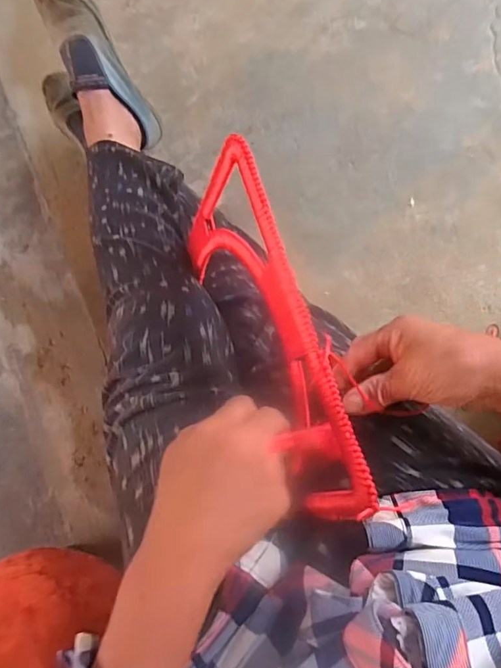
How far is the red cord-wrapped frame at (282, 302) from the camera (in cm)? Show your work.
Edge pixels: (219, 153), (366, 518)
Real size ≈ 36.6 cm
Size in pixels = √((366 - 219)² + (518 - 153)²) = 393 px
Focal length ≈ 470 px
Depth = focal length · real size / size in pixels = 470 · 36.6 / 393 = 43.8 cm
